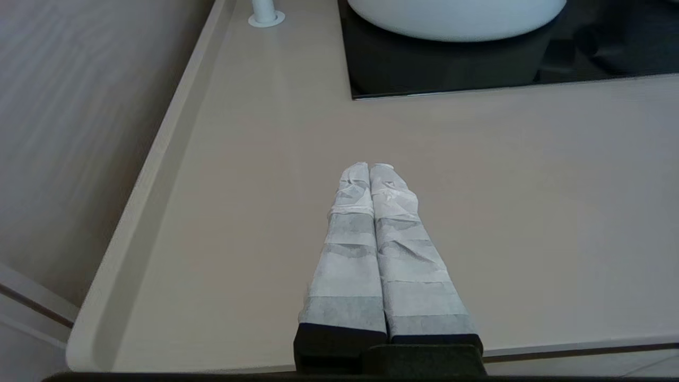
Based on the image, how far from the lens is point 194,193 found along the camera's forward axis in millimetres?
328

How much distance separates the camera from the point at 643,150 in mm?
320

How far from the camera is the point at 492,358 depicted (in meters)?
0.226

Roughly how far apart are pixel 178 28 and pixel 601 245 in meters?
0.554

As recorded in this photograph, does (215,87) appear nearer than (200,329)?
No

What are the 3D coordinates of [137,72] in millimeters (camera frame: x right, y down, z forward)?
(-231, -139, 390)

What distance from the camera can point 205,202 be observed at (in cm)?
32.1

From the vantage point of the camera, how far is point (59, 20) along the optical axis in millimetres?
292

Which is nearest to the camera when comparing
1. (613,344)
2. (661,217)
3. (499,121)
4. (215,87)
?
(613,344)

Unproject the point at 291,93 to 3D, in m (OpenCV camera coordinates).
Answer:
(-0.057, -0.121, 0.412)

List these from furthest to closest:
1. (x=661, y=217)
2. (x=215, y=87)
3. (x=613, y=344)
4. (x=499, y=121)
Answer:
1. (x=215, y=87)
2. (x=499, y=121)
3. (x=661, y=217)
4. (x=613, y=344)

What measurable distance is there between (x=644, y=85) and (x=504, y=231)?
267 mm

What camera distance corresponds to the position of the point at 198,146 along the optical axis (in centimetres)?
36.8

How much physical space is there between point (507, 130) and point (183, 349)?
1.147 ft

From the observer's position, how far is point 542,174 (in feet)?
1.026

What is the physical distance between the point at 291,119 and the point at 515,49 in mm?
293

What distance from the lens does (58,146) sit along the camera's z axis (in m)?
0.286

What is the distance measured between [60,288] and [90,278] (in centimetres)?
3.0

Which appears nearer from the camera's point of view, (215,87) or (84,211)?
(84,211)

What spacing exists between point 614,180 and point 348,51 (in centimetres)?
32.7

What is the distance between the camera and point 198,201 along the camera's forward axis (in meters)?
0.323

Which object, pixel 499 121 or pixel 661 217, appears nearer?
pixel 661 217

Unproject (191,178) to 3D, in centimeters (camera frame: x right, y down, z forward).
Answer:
(-14.7, -1.6, 34.1)
